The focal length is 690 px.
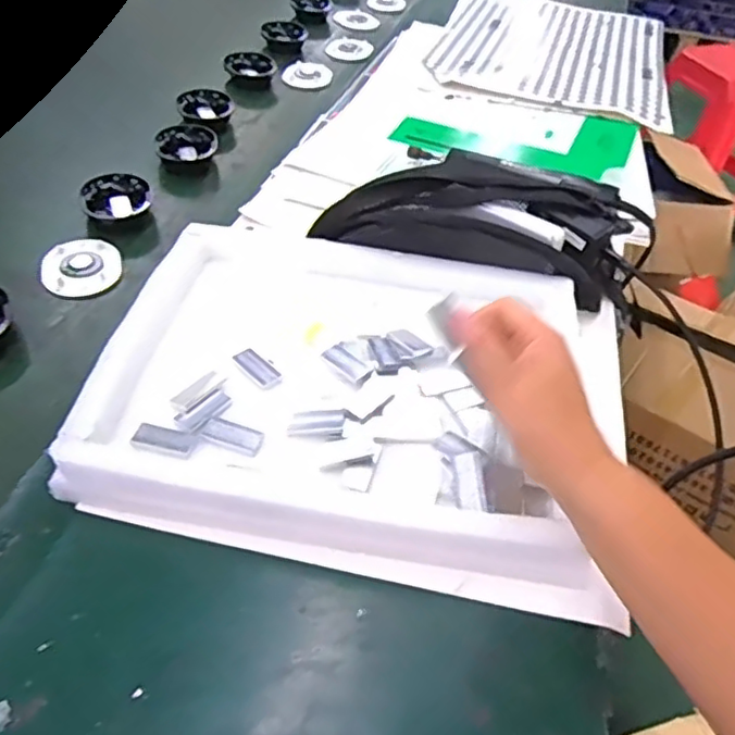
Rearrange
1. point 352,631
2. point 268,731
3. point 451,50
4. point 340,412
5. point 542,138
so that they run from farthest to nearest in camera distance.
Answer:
point 451,50 → point 542,138 → point 340,412 → point 352,631 → point 268,731

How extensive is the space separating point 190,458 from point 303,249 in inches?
10.53

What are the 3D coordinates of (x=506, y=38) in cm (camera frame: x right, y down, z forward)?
(23.2, -55.1, 116.2)

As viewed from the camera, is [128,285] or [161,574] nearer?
[161,574]

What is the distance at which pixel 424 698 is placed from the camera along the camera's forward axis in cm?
39.2

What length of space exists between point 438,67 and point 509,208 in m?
0.490

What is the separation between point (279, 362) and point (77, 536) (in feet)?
0.631

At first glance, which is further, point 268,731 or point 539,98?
point 539,98

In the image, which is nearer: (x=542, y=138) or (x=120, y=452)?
(x=120, y=452)

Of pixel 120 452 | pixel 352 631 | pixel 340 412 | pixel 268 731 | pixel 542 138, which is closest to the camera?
pixel 268 731

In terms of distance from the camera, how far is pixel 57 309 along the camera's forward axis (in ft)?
2.050

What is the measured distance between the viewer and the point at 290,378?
0.540 m

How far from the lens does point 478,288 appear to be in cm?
61.5

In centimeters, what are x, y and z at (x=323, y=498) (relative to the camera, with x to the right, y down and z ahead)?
(-2.9, 8.5, 44.9)

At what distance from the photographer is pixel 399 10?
4.114ft

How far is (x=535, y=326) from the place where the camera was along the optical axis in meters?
0.420

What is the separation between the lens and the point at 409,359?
1.841 feet

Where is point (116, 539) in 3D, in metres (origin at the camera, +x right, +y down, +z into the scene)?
(-0.165, 0.113, 0.455)

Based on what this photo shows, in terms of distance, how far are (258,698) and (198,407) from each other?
0.684ft

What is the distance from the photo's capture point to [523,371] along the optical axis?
1.351 ft

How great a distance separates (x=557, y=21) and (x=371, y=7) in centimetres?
33.7

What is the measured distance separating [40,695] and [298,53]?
0.986m

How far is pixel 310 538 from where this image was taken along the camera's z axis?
0.451 meters
